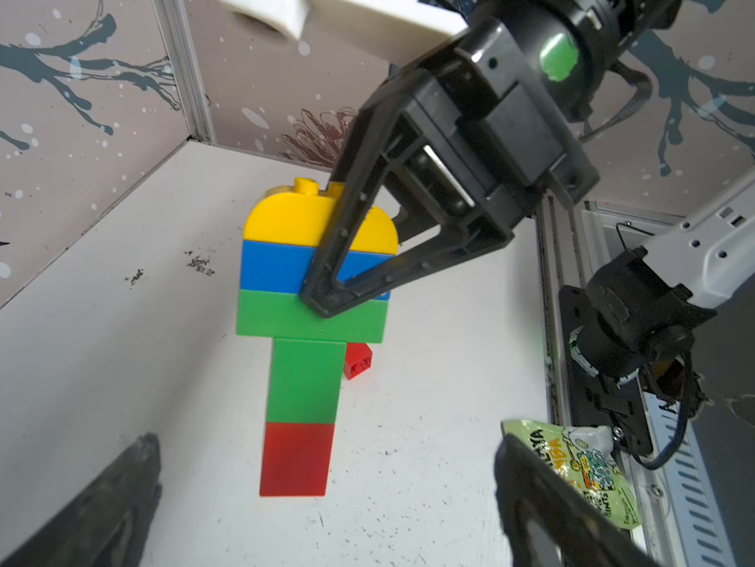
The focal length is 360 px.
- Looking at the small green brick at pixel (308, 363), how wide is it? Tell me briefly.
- About 31 millimeters across.
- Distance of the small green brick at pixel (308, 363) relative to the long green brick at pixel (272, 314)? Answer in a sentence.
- My estimate is 27 millimeters.
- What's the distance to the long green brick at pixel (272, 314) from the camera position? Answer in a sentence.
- The long green brick at pixel (272, 314) sits about 146 millimeters away.
